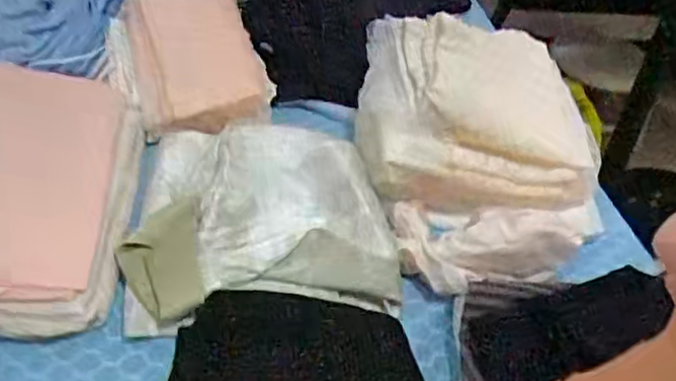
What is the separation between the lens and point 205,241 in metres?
0.54

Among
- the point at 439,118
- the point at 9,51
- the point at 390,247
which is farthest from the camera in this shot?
the point at 9,51

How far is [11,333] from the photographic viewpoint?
1.571ft

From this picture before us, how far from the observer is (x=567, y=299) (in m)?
0.50

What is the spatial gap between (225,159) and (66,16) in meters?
0.31

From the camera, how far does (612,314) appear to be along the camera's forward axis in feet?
1.59

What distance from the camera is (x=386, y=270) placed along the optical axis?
53.6 cm

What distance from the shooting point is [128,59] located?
27.23 inches

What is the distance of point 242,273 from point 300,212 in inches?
3.91

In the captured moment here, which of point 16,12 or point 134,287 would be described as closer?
point 134,287

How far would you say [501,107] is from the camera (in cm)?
62.9

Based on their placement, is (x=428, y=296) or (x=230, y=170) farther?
(x=230, y=170)

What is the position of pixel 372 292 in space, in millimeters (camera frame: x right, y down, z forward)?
(28, 82, 533)

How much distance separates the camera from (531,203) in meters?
0.62

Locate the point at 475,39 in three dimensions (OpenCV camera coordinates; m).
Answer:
(0.135, -0.149, 0.650)

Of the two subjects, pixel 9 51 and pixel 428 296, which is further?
pixel 9 51

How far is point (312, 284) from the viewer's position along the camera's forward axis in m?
0.53

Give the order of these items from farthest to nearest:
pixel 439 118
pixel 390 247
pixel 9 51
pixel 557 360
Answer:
pixel 9 51, pixel 439 118, pixel 390 247, pixel 557 360

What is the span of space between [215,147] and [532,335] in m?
0.34

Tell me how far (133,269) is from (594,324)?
353mm

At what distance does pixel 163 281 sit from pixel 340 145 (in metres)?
0.23

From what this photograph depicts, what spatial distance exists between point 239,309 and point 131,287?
0.288 ft

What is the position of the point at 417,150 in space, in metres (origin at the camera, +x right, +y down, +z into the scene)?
(0.072, -0.036, 0.596)
